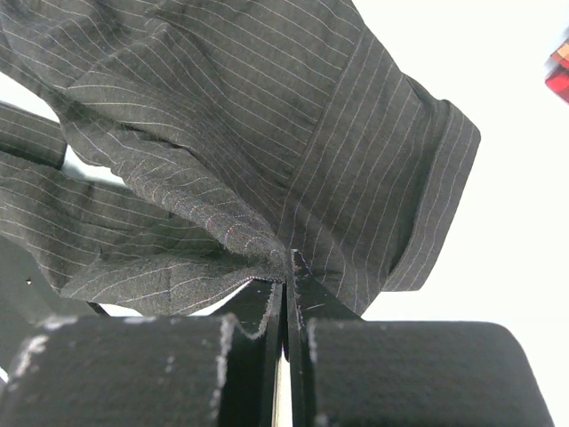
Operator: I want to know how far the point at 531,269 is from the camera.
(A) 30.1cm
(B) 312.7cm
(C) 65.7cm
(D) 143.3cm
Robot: (A)
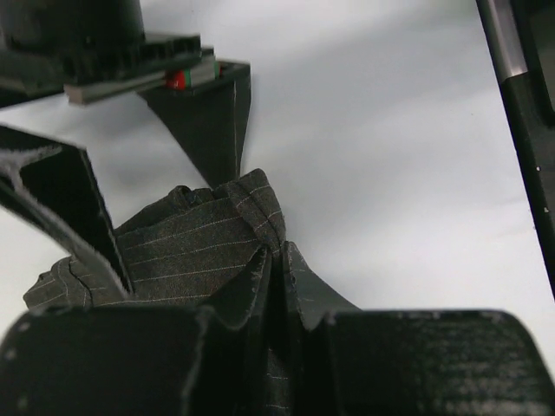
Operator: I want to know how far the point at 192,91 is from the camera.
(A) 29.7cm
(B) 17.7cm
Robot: (B)
